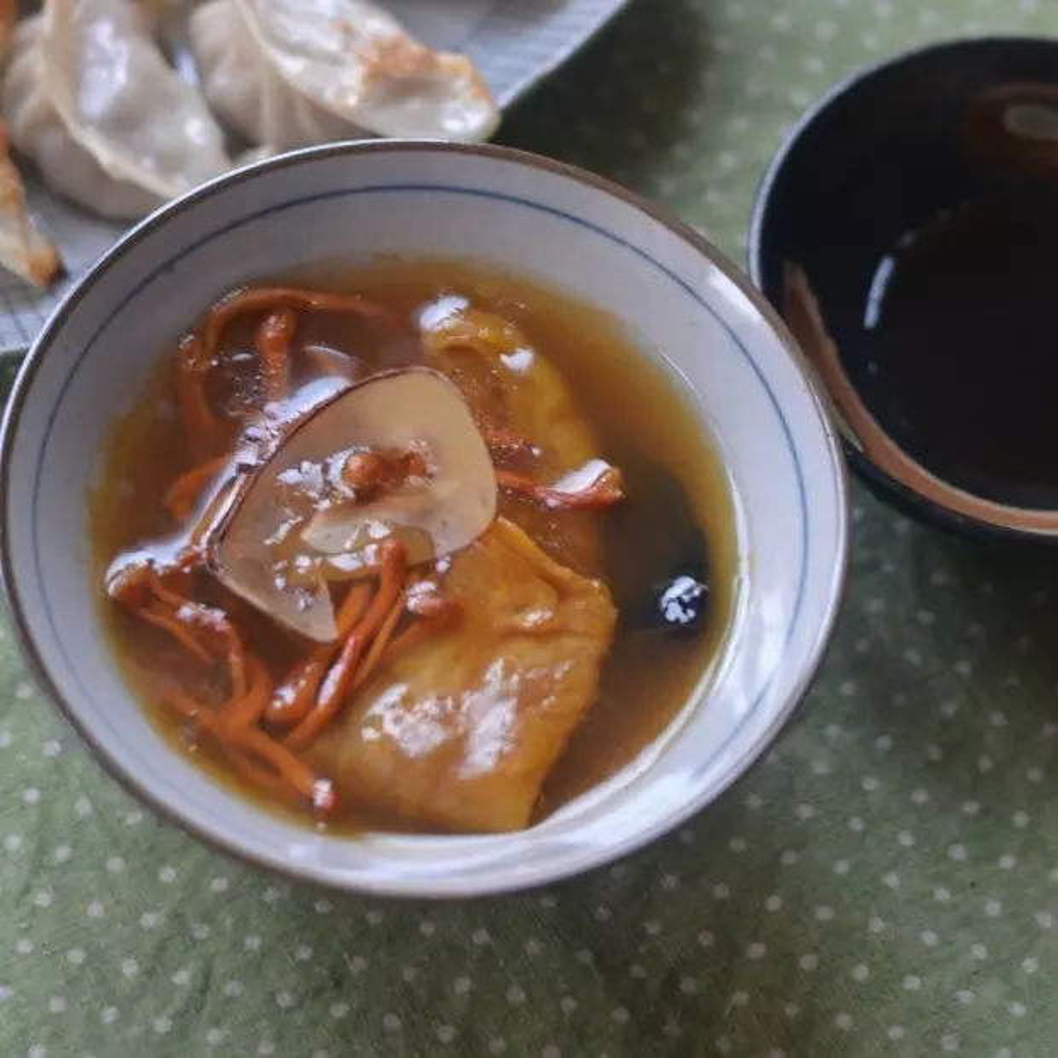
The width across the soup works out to 0.089 m.
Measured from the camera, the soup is 0.301 m away.
